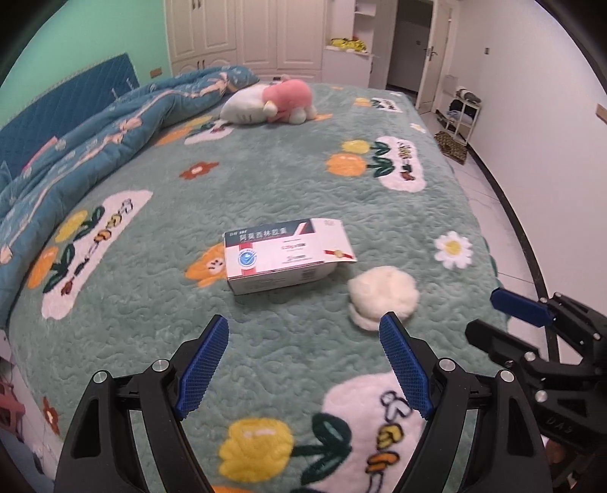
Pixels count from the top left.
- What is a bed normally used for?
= It is used for sleeping or resting on.
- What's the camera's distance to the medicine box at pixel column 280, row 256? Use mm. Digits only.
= 242
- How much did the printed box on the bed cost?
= Can't tell from the photo.
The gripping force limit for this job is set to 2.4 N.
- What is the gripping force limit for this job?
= 2.4 N
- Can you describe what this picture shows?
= A gripper with blue pads is held over a bed with a flowery green cover, on which lie a white box with printed text, a small round off-white fuzzy item and, farther back, a pink and white plush item.
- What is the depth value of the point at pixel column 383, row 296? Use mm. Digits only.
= 230
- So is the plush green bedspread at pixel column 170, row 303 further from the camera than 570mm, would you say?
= No.
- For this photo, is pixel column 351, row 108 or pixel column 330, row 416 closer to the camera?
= pixel column 330, row 416
